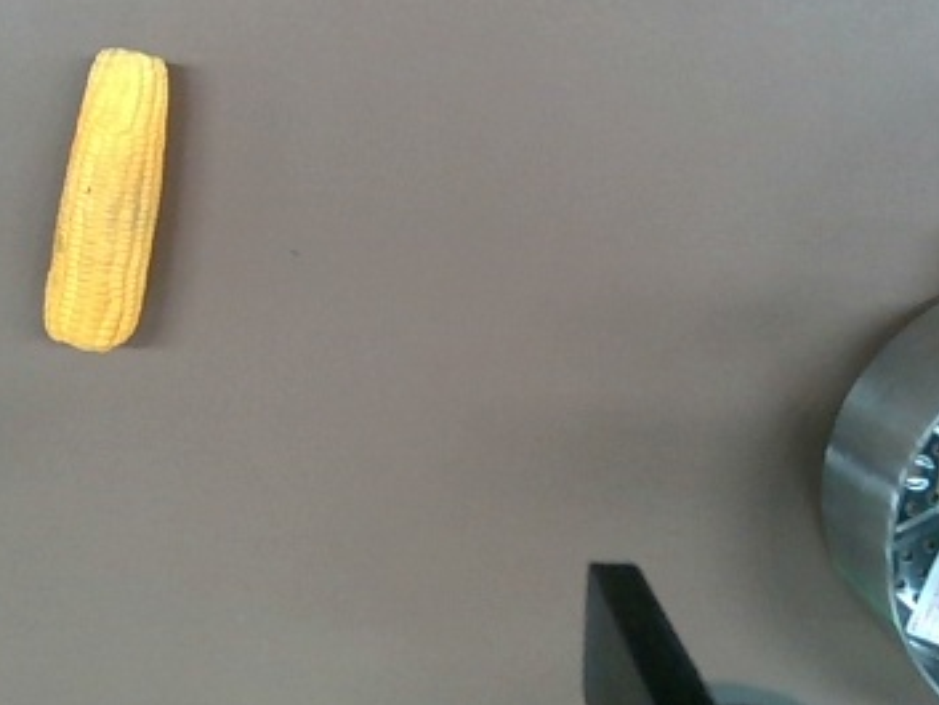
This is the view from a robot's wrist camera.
Give the up/down error between the gripper's forward axis and the corn, measured in the wrist camera view. (Unit: millimeters) up: 21 mm
how far left or right do the fingers have to go to be in line with the corn
(Unit: millimeters) left: 111 mm
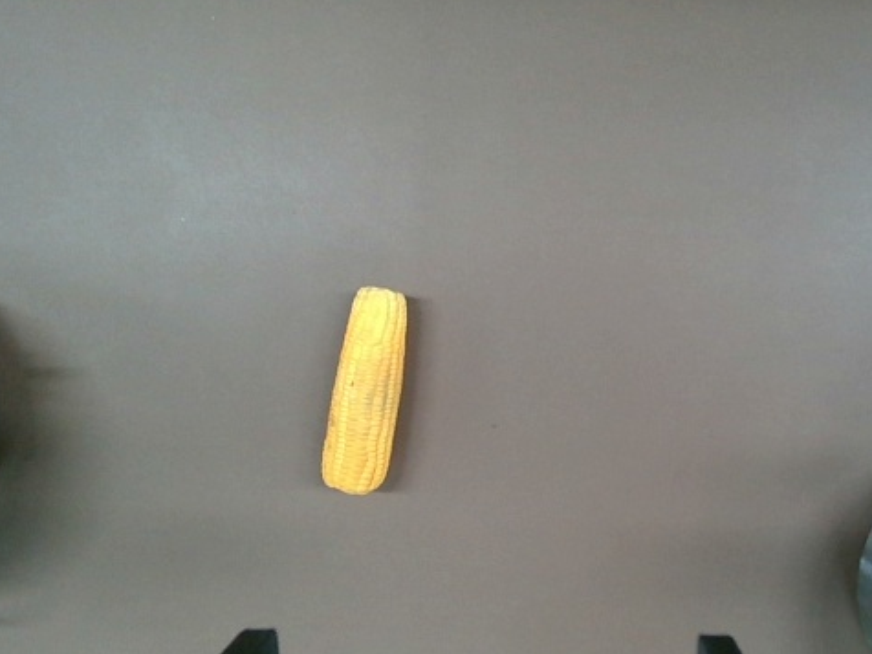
Give the up/down error between the gripper's forward axis and the corn, measured in the wrist camera view. (Unit: millimeters) up: 22 mm
how far left or right do the fingers have to go to be in line with the corn
(Unit: millimeters) left: 111 mm
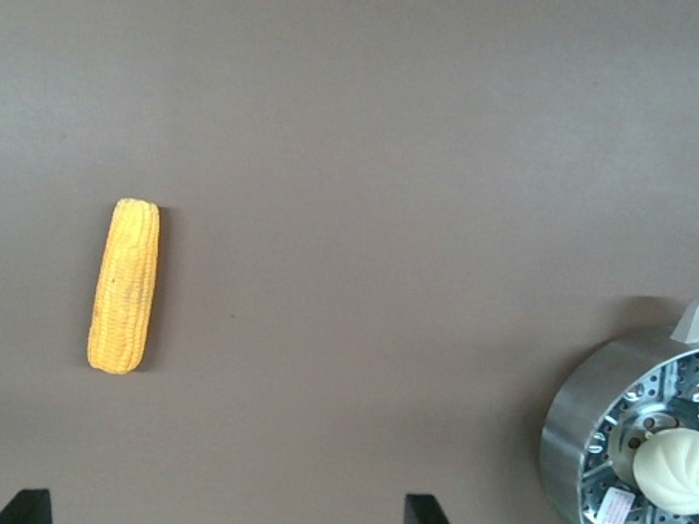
Give the up/down error between the gripper's forward axis and the corn, measured in the wrist camera view. (Unit: millimeters) up: 27 mm
how far left or right do the fingers have to go to be in line with the corn
(Unit: millimeters) left: 111 mm
